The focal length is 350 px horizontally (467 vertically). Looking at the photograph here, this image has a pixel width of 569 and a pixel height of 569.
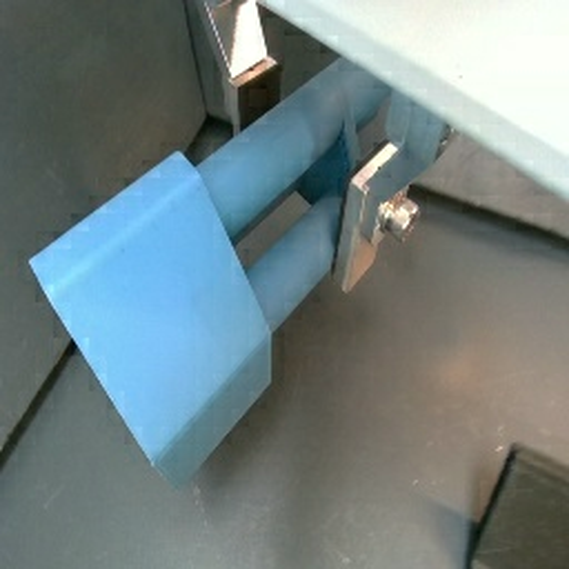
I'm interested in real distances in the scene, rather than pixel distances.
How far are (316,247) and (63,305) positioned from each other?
8.9cm

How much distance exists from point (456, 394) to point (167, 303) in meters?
0.149

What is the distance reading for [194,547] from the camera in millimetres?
150

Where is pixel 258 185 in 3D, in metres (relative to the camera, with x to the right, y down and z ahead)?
(-0.007, -0.026, 0.121)

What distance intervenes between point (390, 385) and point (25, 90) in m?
0.220

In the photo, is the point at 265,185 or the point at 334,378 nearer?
the point at 265,185

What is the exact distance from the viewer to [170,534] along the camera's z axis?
0.498ft

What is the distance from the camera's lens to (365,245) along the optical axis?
0.446 ft

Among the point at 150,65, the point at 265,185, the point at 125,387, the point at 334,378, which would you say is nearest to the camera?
the point at 125,387

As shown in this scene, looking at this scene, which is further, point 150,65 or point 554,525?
point 150,65

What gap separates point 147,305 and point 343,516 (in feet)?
0.372

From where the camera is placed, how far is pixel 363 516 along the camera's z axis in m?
0.154

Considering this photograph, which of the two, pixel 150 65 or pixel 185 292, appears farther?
pixel 150 65

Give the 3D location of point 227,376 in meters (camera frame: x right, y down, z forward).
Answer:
(-0.016, 0.021, 0.110)

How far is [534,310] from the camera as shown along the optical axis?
19.6 cm

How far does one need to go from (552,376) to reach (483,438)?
4.9 centimetres

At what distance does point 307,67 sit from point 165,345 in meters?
0.183

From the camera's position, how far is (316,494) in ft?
0.518

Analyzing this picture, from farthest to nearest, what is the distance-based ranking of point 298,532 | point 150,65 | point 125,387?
point 150,65 > point 298,532 > point 125,387

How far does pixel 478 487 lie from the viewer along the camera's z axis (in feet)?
0.518

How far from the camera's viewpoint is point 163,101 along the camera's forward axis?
232mm

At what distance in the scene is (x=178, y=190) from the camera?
0.333 feet

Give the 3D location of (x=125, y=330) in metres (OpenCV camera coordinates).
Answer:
(-0.042, 0.009, 0.095)
